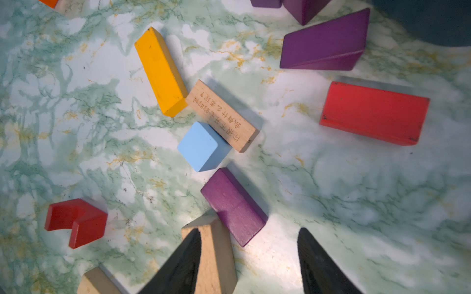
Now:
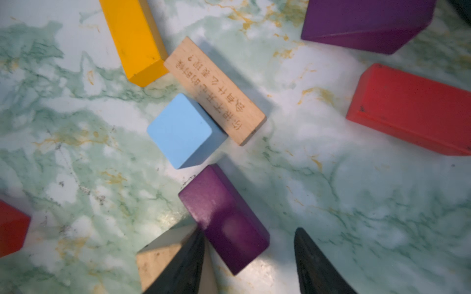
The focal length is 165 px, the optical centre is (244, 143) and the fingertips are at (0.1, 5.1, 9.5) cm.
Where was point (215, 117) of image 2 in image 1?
[221, 133]
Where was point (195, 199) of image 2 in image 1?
[212, 193]
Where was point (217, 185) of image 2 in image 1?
[226, 182]
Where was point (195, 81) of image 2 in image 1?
[206, 110]
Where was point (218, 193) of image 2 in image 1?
[227, 188]
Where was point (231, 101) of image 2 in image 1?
[231, 121]
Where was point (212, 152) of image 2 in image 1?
[222, 159]
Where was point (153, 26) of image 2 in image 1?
[176, 74]
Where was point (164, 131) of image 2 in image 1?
[187, 147]
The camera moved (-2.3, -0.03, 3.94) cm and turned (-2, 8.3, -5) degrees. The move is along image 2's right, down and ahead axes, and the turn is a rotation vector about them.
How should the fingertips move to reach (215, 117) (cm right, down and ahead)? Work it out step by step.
In image 1: (221, 133)
Lens distortion: small
Corrected for the turn = (221, 133) rotated by (2, -8.3, 5) degrees = (197, 124)
Parallax in x = 197 - 215 = -18 px
Pixels from centre = 197 - 244 = -47 px
Depth = (focal length * move right - pixels from centre * move ahead) / parallax = (165 * (-2.3) - (-47) * 3.94) / (-18) = (-379.5 - (-185.18)) / (-18) = -194.32 / (-18) = 10.8 cm
Right of the camera = (x - centre x) * depth / focal length = (215 - 244) * 10.8 / 165 = -1.9 cm
Down from the camera = (y - centre y) * depth / focal length = (117 - 143) * 10.8 / 165 = -1.7 cm
From the fingertips = (right, down, depth) - fingertips = (-1.9, -1.7, 10.8) - (0.1, 5.1, 9.5) = (-2.0, -6.8, 1.3) cm
Would the fingertips close on that exact spot? no
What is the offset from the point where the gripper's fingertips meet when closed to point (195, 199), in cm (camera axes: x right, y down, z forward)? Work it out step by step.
In image 1: (212, 193)
Lens distortion: small, but non-square pixels can throw off triangulation
Depth by eye ~ 10.8 cm
Right of the camera ~ -3.2 cm
Down from the camera ~ 3.4 cm
From the fingertips = (right, down, depth) - fingertips = (-3.2, 3.4, 10.8) - (0.1, 5.1, 9.5) = (-3.3, -1.7, 1.3) cm
Would the fingertips close on that exact spot? no
